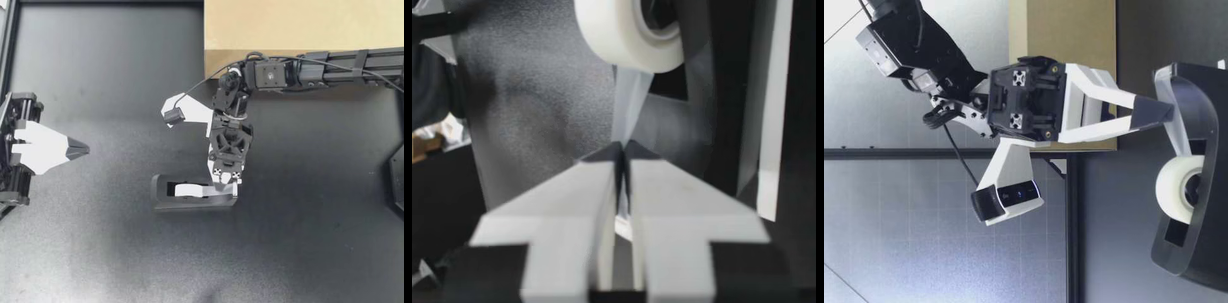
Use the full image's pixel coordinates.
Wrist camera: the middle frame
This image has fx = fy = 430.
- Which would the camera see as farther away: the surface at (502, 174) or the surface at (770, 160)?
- The surface at (502, 174)
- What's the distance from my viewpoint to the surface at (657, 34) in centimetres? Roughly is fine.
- 14 cm
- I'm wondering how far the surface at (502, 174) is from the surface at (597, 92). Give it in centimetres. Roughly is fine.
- 19 cm
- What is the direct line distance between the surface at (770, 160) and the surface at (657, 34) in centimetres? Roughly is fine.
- 8 cm
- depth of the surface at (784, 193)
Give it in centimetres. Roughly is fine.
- 18 cm
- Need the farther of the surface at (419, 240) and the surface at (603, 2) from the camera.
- The surface at (419, 240)
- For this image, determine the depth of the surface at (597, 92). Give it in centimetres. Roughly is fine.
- 24 cm
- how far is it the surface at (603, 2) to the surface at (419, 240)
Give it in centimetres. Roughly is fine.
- 178 cm
